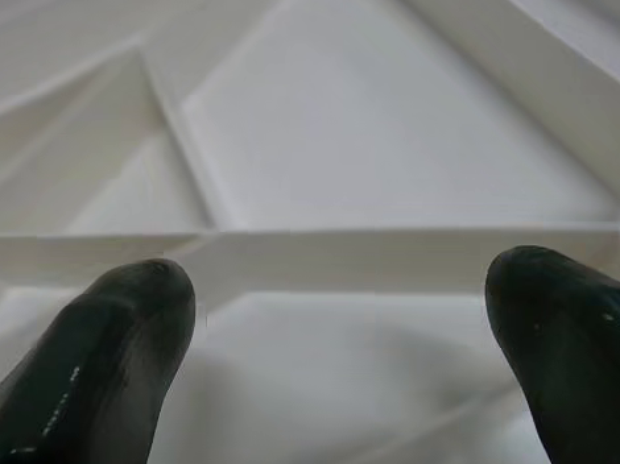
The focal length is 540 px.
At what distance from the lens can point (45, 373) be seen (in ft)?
0.193

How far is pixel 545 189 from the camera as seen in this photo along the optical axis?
0.511 feet

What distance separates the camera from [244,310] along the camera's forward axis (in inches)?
6.12

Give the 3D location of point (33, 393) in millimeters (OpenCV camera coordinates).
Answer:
(-30, 17, 57)

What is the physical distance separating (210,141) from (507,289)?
0.132 meters

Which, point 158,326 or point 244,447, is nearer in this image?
point 158,326

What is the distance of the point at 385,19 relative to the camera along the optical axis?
0.709 ft

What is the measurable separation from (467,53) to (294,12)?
0.254 feet

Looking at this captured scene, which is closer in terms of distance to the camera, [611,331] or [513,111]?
[611,331]

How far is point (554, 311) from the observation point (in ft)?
0.245

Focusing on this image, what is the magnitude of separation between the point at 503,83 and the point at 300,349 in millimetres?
113

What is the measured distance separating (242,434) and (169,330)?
2.36 inches

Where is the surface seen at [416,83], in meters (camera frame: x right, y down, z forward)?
(0.038, -0.053, 0.193)

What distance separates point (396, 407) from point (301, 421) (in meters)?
0.023

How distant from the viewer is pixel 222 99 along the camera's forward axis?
0.209 meters

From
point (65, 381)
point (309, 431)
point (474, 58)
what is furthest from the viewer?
point (474, 58)

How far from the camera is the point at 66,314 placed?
0.070 m

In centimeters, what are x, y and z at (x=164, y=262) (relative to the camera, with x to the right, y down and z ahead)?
(-2.6, 0.6, 9.6)

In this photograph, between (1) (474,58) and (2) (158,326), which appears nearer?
(2) (158,326)

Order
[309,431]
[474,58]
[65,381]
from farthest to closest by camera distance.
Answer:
[474,58] → [309,431] → [65,381]

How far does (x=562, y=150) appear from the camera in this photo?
161 millimetres

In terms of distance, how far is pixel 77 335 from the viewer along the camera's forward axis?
0.212ft
